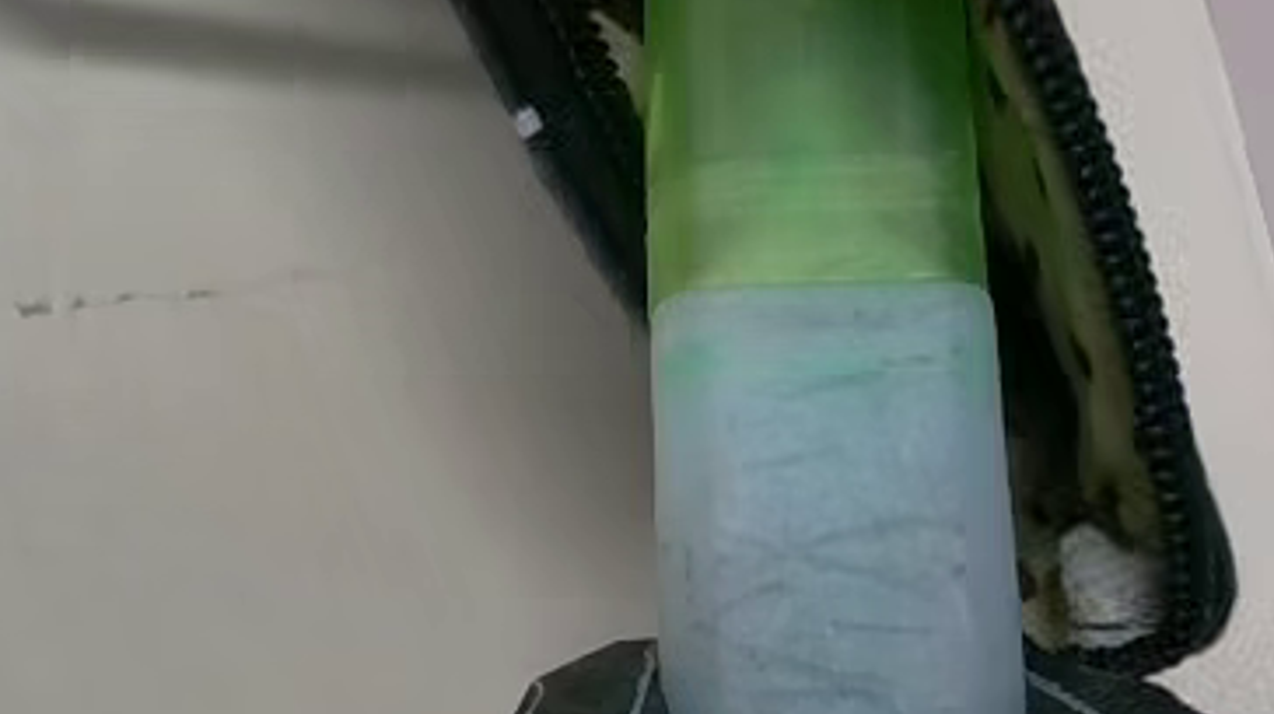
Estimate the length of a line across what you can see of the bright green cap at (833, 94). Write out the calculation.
Real size ≈ 2.2 cm
Opposite edges: (650, 106), (968, 86)
Size in pixels = √((968 − 650)² + (106 − 86)²) = 319 px
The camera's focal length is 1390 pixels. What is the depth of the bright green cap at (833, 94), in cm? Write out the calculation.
Distance from the camera = focal length × real size / size in pixels = 1390 × 2.2 / 319 = 9.6 cm
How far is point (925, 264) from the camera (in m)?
0.093
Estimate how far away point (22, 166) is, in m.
0.148
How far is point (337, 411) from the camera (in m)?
0.159
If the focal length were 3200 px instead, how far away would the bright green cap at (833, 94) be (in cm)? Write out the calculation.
Distance from the camera = focal length × real size / size in pixels = 3200 × 2.2 / 319 = 22.1 cm
